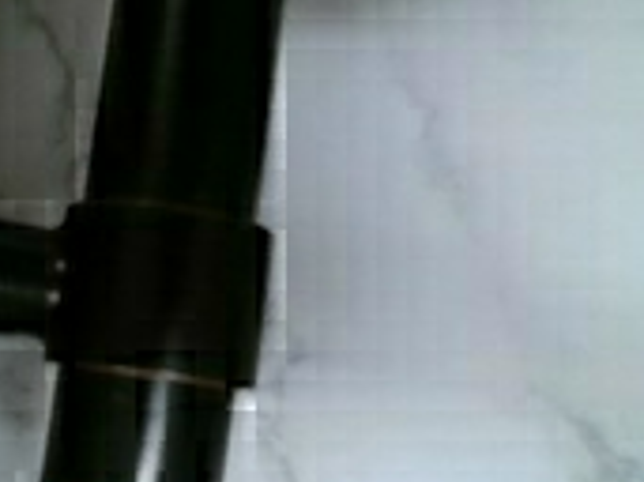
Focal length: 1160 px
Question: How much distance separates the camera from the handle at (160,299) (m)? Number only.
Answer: 0.121

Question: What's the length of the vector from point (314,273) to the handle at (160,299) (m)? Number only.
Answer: 0.102

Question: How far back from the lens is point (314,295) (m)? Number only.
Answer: 0.221

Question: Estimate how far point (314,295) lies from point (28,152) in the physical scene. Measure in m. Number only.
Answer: 0.061

